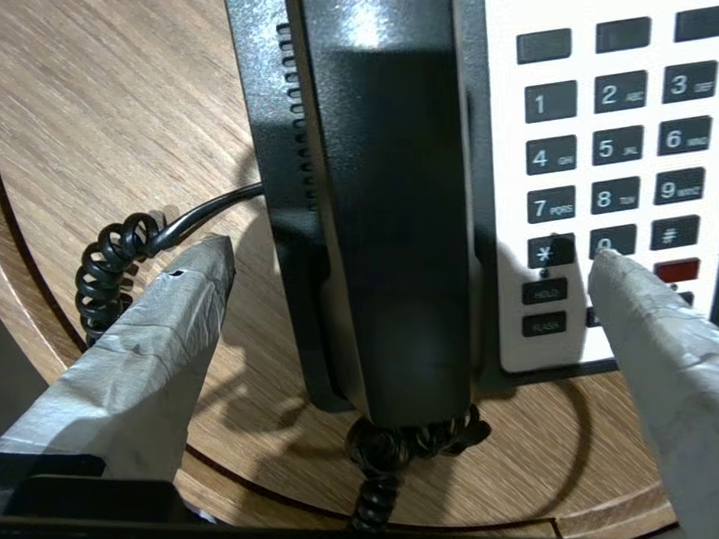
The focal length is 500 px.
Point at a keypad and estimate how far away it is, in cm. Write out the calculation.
Pixel: (618, 144)
Edges: (592, 149), (642, 141)
Apparent span = √((642 - 592)² + (149 - 141)²) = 51 px
True span ≈ 1.7 cm
Depth = focal length · true span / apparent span = 500 · 1.7 / 51 = 16.7 cm
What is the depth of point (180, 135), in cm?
19.4
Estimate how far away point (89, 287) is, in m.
0.19
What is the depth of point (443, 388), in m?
0.15
